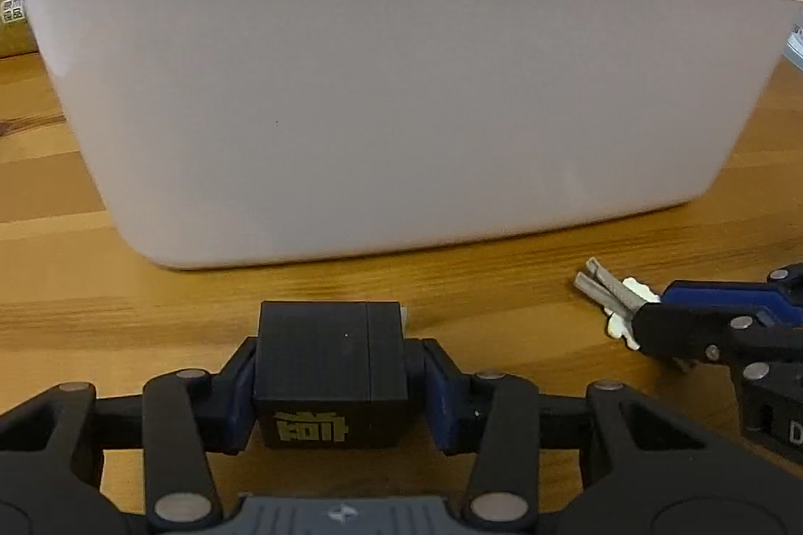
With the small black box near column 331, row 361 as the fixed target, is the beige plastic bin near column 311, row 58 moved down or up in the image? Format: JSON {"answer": "down"}
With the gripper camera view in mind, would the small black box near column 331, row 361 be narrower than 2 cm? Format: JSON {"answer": false}
